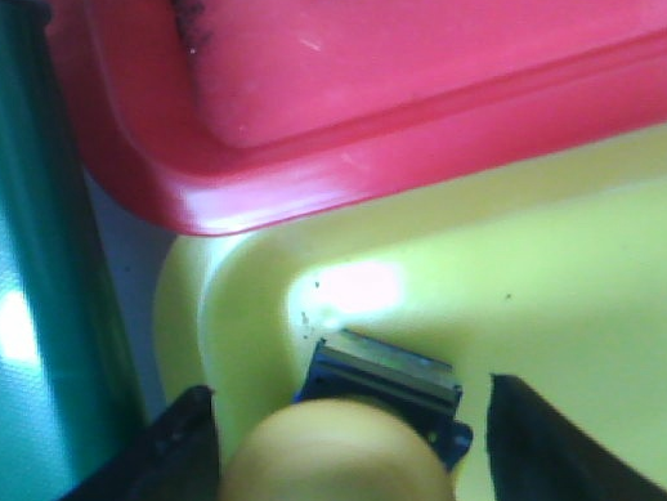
Q1. Depth to the green conveyor belt @ (16, 286), please. (Unit: cm)
A1. It's about 11.3 centimetres away.

Q2. Which is farther away in this picture, the point at (452, 465) or the yellow tray @ (610, 299)?
A2. I'd go with the yellow tray @ (610, 299).

Q3. The point at (189, 414) and the point at (104, 36): which one is nearer to the camera?
A3. The point at (189, 414) is closest.

Q4. Which would the camera see as farther away: the point at (326, 321) or the point at (242, 220)?
A4. The point at (326, 321) is further.

